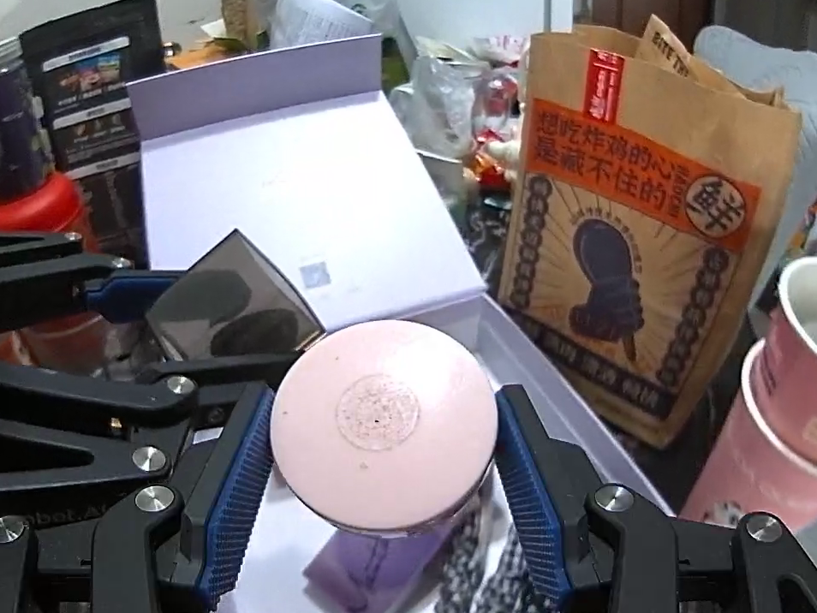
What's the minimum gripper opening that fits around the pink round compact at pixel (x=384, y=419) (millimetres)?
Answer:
Approximately 48 mm.
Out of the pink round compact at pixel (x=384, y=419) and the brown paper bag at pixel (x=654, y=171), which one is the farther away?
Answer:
The brown paper bag.
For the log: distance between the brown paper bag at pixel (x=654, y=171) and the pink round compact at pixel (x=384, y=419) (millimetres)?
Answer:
Approximately 209 mm.
